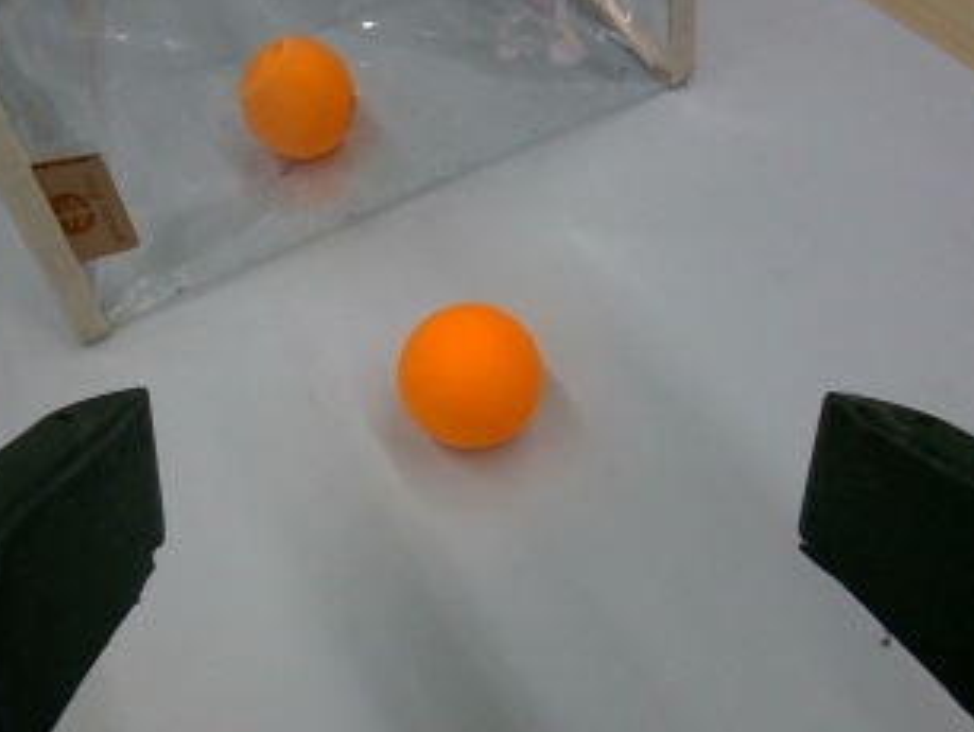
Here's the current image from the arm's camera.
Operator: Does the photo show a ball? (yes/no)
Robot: yes
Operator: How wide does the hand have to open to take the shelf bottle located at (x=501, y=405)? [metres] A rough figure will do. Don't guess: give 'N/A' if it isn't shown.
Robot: N/A
